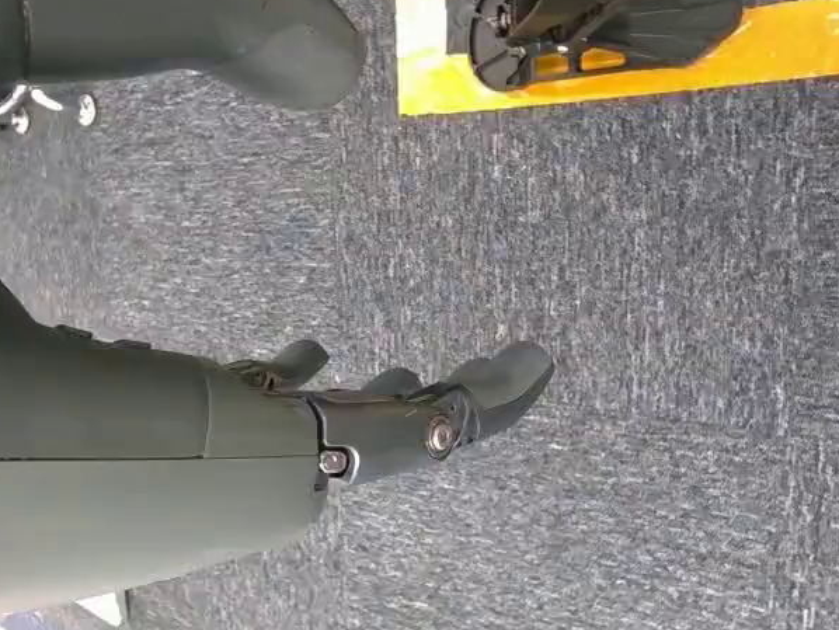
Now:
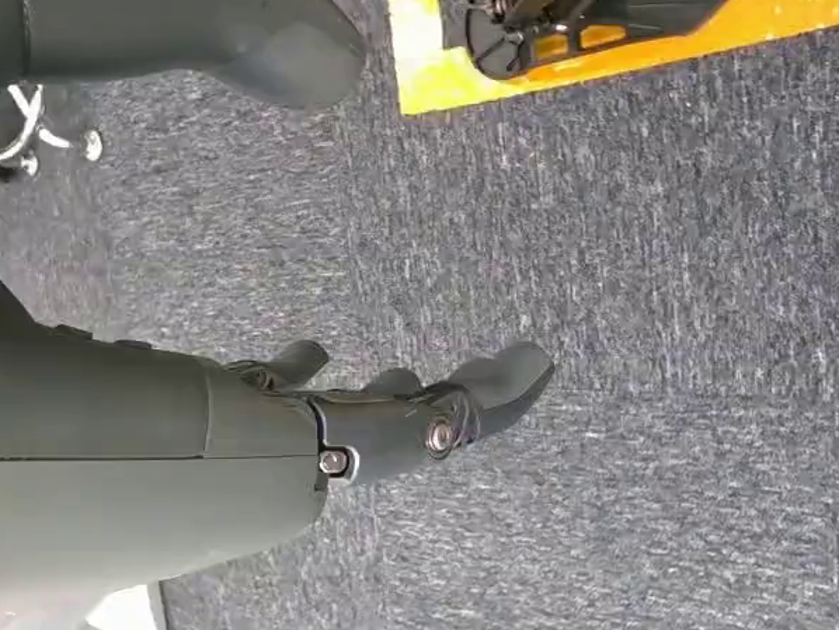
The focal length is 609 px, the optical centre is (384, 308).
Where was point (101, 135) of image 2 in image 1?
[96, 101]
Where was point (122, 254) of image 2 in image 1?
[109, 223]
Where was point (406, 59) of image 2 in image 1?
[408, 60]
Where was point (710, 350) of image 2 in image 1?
[676, 376]
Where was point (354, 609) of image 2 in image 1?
[311, 592]
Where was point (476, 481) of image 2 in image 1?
[440, 481]
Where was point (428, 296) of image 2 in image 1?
[410, 297]
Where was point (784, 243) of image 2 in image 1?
[756, 281]
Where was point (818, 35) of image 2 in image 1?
[808, 83]
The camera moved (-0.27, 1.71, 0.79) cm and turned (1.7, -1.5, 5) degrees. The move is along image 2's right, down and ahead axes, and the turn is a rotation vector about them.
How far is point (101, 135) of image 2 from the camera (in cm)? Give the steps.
Same point in image 1: (96, 101)
Lens distortion: small
Without the rotation = (96, 101) rotated by (-1.7, 1.5, -5) degrees = (102, 148)
Disparity in y = 148 - 135 = 13 px
Pixels from centre = 148 - 308 = -160 px
Depth = (focal length × move down - pixels from centre × move ahead) / disparity = (609 × 1.71 - (-160) × 0.79) / 13 = (1041.39 - (-126.4)) / 13 = 1167.79 / 13 = 89.8 cm
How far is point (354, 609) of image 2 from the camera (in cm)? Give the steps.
Same point in image 1: (311, 592)
Lens distortion: small
Without the rotation = (311, 592) rotated by (-1.7, 1.5, -5) degrees = (352, 618)
Disparity in y = 618 - 609 = 9 px, too small to triangulate
Depth by eye ≈ 80.6 cm
